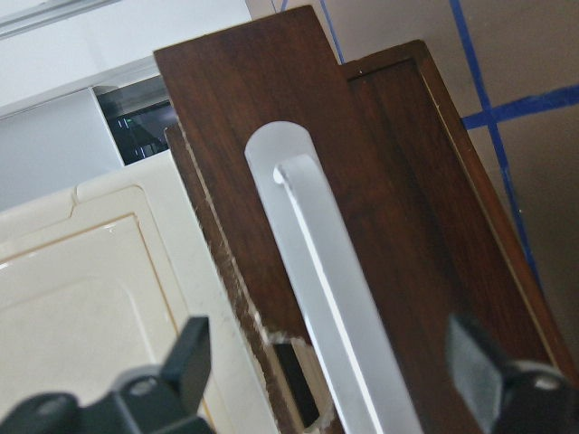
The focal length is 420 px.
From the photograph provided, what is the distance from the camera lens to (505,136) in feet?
0.903

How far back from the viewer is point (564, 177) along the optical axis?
241 millimetres

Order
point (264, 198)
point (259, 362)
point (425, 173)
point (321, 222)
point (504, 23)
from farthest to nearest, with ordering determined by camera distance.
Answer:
point (425, 173)
point (259, 362)
point (504, 23)
point (264, 198)
point (321, 222)

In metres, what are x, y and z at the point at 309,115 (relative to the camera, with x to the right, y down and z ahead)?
(0.006, -0.045, 0.191)

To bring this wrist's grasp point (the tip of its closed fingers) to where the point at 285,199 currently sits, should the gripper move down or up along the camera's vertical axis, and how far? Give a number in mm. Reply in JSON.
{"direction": "up", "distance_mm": 45}

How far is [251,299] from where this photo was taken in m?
0.178

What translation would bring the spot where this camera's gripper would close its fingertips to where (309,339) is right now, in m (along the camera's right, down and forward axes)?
(-0.006, 0.014, 0.021)

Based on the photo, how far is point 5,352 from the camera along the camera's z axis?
0.278 metres

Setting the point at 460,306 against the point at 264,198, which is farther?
the point at 460,306

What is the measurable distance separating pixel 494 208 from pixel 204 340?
24.2 centimetres

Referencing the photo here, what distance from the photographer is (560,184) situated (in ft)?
0.807

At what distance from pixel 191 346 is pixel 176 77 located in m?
0.119

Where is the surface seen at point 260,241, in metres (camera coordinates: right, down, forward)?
(-0.016, 0.011, 0.182)

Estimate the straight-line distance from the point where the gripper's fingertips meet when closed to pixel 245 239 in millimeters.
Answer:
49

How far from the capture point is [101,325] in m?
0.288

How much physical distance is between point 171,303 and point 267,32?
18.9 centimetres

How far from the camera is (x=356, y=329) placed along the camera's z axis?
0.147 metres

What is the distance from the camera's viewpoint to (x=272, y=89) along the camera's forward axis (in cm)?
19.0

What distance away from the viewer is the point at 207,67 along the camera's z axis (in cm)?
18.9

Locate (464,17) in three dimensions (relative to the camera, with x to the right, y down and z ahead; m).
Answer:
(0.106, -0.126, 0.268)

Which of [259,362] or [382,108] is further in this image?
[382,108]

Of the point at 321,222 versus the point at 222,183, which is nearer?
the point at 321,222

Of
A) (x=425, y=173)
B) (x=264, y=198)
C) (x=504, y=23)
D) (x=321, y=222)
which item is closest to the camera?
(x=321, y=222)

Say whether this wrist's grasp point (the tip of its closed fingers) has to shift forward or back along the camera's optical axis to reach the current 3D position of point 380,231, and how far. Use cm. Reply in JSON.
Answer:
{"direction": "forward", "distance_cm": 5.1}

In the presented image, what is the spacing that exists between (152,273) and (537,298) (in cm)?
27.1

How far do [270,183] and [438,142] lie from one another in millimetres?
182

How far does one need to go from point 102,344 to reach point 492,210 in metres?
0.289
